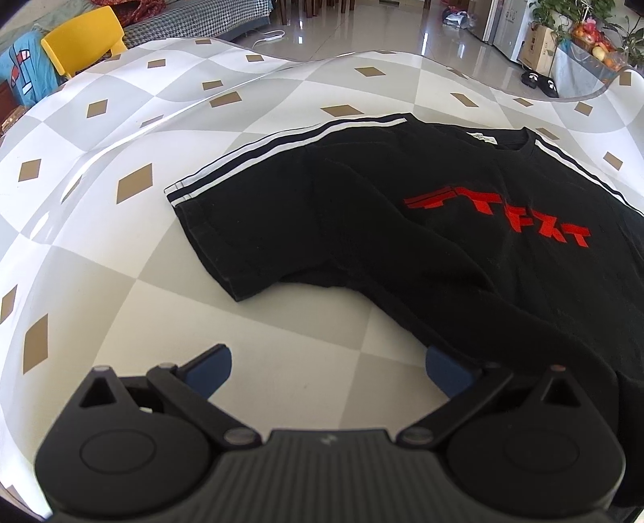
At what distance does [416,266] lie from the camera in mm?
173

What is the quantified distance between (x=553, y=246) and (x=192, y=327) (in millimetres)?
298

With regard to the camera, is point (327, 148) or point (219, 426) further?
point (327, 148)

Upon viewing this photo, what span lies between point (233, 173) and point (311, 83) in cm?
26.2

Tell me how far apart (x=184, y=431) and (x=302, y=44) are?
1.84m

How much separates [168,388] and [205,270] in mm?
133

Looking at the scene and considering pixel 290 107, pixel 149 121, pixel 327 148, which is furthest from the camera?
pixel 149 121

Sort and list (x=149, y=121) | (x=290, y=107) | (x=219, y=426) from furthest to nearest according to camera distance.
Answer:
(x=149, y=121) → (x=290, y=107) → (x=219, y=426)

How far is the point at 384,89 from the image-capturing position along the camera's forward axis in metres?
0.40

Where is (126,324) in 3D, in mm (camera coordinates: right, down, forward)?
(-144, 34, 177)

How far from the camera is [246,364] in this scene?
0.17m

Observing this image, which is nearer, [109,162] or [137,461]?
[137,461]

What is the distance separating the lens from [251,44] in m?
1.28

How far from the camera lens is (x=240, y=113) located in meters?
0.33

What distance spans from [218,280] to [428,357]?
13.9cm

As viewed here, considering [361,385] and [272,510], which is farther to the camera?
[361,385]

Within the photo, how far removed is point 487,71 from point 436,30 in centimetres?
107.5

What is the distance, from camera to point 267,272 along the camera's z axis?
0.627 ft

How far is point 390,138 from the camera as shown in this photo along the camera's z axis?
0.28 m

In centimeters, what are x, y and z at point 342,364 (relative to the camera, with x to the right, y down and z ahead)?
(0.8, 5.1, 16.8)

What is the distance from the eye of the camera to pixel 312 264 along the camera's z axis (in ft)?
0.64

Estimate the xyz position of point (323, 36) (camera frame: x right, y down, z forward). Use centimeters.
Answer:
(-3.4, -151.2, 144.2)

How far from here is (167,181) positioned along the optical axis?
0.25 meters
